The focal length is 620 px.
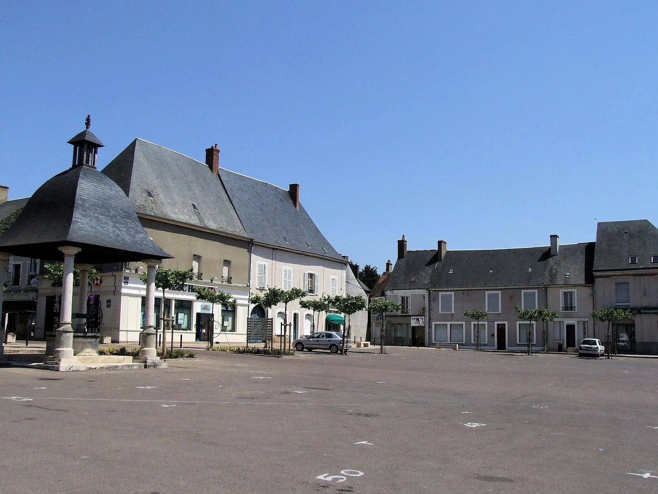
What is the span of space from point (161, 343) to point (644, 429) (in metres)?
28.6

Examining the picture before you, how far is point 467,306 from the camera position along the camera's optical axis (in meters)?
55.0

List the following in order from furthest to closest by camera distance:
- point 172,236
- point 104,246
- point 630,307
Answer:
point 630,307, point 172,236, point 104,246

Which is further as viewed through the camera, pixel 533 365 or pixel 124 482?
pixel 533 365

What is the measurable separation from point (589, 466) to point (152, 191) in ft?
111

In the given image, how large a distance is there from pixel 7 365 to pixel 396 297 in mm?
44171

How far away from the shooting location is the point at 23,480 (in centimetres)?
566

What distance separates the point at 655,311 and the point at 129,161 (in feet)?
129

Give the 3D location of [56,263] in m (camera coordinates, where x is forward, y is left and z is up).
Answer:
(28.74, 12.55, -0.76)

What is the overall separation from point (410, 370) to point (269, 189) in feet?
99.4

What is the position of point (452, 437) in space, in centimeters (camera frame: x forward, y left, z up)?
(870, -174, -268)

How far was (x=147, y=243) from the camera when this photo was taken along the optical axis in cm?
1937

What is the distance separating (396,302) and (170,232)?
992 inches

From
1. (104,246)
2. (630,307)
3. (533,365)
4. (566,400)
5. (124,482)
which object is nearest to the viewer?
(124,482)

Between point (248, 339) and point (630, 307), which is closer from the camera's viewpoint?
point (248, 339)

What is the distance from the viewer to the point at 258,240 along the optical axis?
44376 millimetres

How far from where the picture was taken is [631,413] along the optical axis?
11.9 meters

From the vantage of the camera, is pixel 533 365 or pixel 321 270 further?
pixel 321 270

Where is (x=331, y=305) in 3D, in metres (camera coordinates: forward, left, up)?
(43.82, -0.20, -4.12)

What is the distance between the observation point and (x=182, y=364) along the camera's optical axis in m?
20.3

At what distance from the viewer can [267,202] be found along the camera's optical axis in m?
48.9

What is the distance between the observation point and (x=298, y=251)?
4769 cm

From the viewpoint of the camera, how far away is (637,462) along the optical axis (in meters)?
7.41
